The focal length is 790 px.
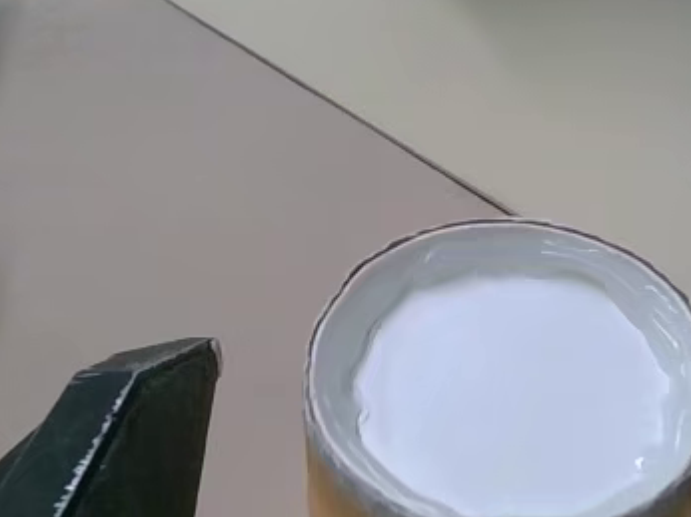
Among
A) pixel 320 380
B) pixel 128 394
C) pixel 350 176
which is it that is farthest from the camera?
pixel 350 176

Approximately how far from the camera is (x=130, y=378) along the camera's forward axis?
0.263ft

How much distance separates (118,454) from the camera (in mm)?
68

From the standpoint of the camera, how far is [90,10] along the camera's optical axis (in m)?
0.40

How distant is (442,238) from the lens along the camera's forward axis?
4.69 inches

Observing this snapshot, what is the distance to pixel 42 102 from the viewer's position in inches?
13.22

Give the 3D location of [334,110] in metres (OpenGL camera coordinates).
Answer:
(-0.004, 0.058, -0.318)

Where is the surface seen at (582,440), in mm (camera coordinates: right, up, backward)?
(28, -21, -90)

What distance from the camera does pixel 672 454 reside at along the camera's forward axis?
86 millimetres

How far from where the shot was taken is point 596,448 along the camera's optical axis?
0.09m

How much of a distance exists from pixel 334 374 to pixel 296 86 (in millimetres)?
248

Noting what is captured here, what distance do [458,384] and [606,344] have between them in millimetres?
20

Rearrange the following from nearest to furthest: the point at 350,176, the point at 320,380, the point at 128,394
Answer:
the point at 128,394 < the point at 320,380 < the point at 350,176

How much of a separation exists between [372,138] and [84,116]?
0.382 feet

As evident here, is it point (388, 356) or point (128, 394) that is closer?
point (128, 394)

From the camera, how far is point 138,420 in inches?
2.92

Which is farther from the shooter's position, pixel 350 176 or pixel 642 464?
pixel 350 176

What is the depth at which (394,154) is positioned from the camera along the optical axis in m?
0.29

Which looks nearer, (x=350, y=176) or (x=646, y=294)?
(x=646, y=294)

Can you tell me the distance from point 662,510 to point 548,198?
0.19 metres

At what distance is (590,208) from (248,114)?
139 millimetres

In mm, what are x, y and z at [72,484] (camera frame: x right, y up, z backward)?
(-22, -18, -63)
